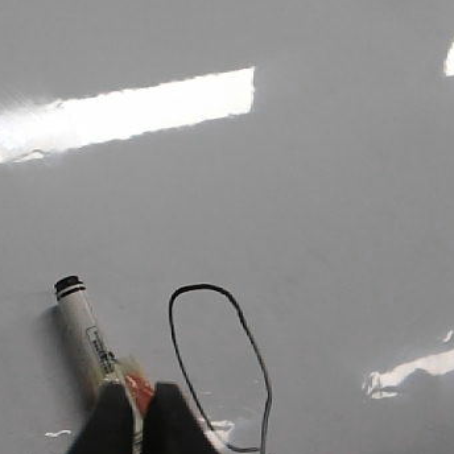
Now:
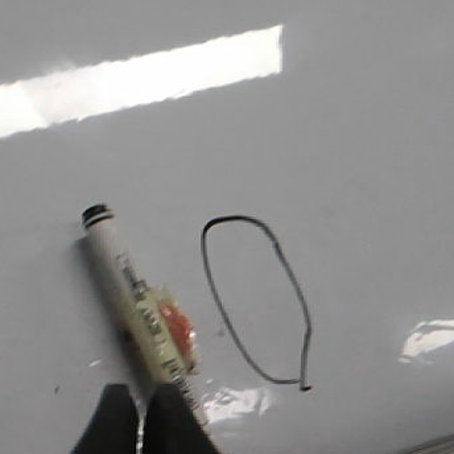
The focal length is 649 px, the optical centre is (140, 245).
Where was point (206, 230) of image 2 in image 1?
[173, 299]
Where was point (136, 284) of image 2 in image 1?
[105, 356]
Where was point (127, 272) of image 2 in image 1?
[96, 344]
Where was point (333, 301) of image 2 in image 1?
[292, 369]
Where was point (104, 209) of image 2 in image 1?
[77, 280]
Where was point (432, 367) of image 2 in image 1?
[384, 433]
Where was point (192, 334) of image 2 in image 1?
hidden
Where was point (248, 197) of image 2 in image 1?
[213, 266]
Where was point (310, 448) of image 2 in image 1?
out of view
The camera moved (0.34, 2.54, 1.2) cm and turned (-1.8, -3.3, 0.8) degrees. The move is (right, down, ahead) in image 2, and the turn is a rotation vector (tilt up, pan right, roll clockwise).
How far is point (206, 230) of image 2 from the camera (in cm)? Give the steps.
Same point in image 1: (173, 299)
Lens distortion: small
With the camera's turn undone = (173, 299) rotated by (1.8, 3.3, -0.8) degrees = (211, 278)
Parallax in y = 278 - 230 = 48 px
Pixels from centre = 278 - 245 = 33 px
Depth = (focal length * move down - pixels from centre * move ahead) / parallax = (649 * 2.54 - 33 * 1.2) / 48 = (1648.46 - 39.6) / 48 = 1608.86 / 48 = 33.5 cm
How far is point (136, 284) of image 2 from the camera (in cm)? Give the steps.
Same point in image 1: (105, 356)
Lens distortion: small
With the camera's turn undone = (105, 356) rotated by (1.8, 3.3, -0.8) degrees = (144, 335)
Parallax in y = 335 - 284 = 51 px
Pixels from centre = 335 - 245 = 90 px
Depth = (focal length * move down - pixels from centre * move ahead) / parallax = (649 * 2.54 - 90 * 1.2) / 51 = (1648.46 - 108) / 51 = 1540.46 / 51 = 30.2 cm
